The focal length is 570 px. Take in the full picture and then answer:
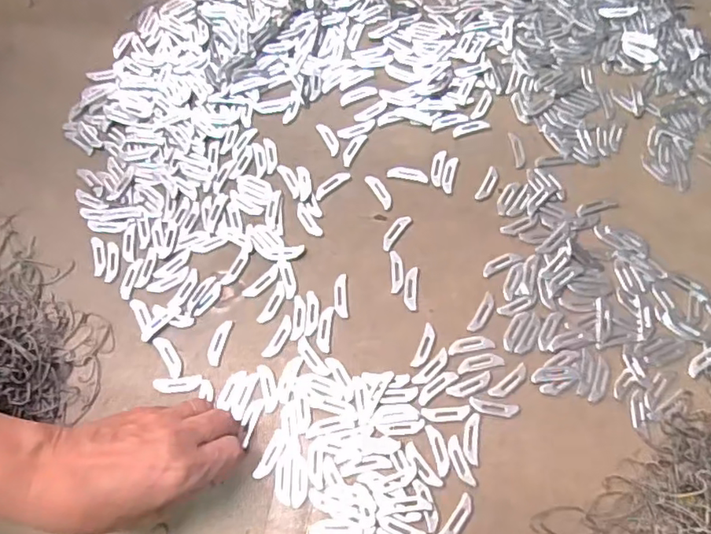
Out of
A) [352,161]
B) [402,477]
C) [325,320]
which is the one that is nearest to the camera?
[402,477]

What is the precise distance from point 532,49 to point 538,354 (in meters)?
0.293

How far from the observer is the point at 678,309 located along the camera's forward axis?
431 millimetres

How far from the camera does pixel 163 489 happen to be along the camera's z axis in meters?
0.326

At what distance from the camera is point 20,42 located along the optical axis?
0.550 meters

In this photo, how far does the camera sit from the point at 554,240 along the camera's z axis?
456 millimetres

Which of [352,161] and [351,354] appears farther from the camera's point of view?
[352,161]

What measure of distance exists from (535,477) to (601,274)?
16.4 cm

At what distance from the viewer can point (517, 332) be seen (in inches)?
16.90

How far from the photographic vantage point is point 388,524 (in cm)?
38.1

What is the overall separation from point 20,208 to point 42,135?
2.93 inches

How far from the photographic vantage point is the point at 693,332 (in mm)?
424

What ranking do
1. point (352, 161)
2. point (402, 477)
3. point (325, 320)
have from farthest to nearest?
1. point (352, 161)
2. point (325, 320)
3. point (402, 477)

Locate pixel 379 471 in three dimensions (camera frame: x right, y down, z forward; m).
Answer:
(0.017, 0.141, 0.393)

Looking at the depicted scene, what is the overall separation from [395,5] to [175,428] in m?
0.438

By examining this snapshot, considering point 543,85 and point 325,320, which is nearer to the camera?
point 325,320

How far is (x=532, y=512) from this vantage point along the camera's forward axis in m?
0.382

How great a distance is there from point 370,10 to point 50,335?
40.9 centimetres

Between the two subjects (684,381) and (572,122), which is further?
(572,122)

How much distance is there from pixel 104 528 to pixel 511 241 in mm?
344

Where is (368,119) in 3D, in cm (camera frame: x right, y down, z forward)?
(1.2, -13.2, 50.9)

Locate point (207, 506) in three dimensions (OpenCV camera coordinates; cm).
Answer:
(-10.2, 16.5, 39.2)

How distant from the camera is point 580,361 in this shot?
16.52 inches
